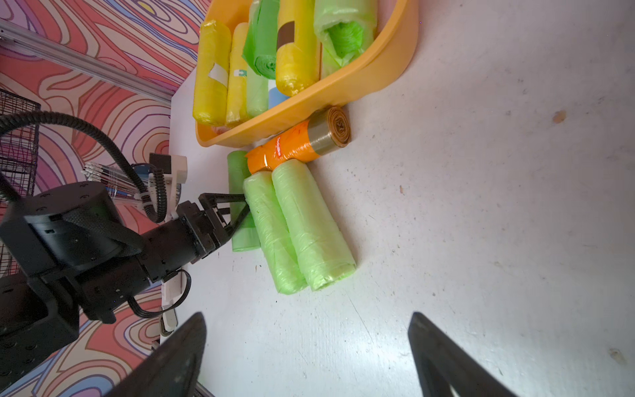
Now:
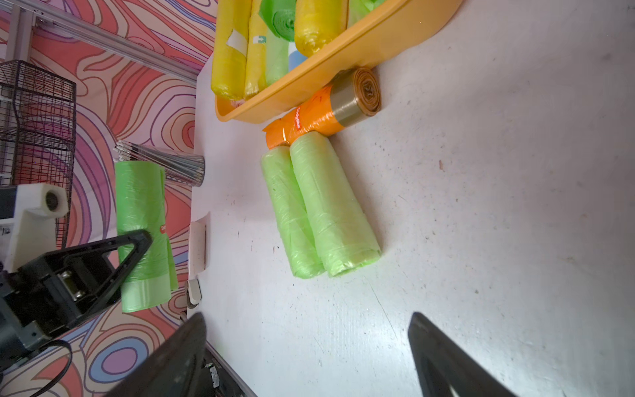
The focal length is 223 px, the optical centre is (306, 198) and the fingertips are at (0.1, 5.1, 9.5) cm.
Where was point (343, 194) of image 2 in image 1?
[322, 215]
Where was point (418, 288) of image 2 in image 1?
[388, 295]
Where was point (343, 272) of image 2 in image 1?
[323, 286]
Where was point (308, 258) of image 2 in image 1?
[291, 274]
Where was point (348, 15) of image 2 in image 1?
[321, 66]
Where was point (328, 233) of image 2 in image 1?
[310, 251]
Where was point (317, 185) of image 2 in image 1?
[299, 207]
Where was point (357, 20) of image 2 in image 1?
[329, 71]
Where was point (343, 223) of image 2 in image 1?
[323, 241]
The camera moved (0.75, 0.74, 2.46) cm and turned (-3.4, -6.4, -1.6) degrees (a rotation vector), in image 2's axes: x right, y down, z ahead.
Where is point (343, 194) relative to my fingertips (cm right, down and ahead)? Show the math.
Match in image 1: (322, 215)
Lens distortion: small
Without the rotation = (322, 215) rotated by (3.4, 6.4, 1.6) degrees = (347, 203)
Disparity in y = 203 - 194 = 9 px, too small to triangulate
Depth ≈ 21.7 cm
Right of the camera = (x - centre x) · depth / focal length = (343 - 306) · 21.7 / 223 = 3.6 cm
Down from the camera = (y - centre y) · depth / focal length = (194 - 198) · 21.7 / 223 = -0.4 cm
Offset = (right, down, depth) - fingertips = (3.6, -0.4, 21.7) - (0.1, 5.1, 9.5) = (3.5, -5.5, 12.2) cm
Would the fingertips close on that exact spot? no
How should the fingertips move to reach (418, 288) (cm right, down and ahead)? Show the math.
Match in image 1: (388, 295)
Lens distortion: small
Without the rotation = (388, 295) rotated by (3.4, 6.4, 1.6) degrees = (412, 286)
Disparity in x = 412 - 418 = -6 px, too small to triangulate
Depth ≈ 18.8 cm
Right of the camera ≈ 9.5 cm
Down from the camera ≈ 7.1 cm
Offset = (right, down, depth) - fingertips = (9.5, 7.1, 18.8) - (0.1, 5.1, 9.5) = (9.4, 2.0, 9.3) cm
Would the fingertips close on that exact spot? no
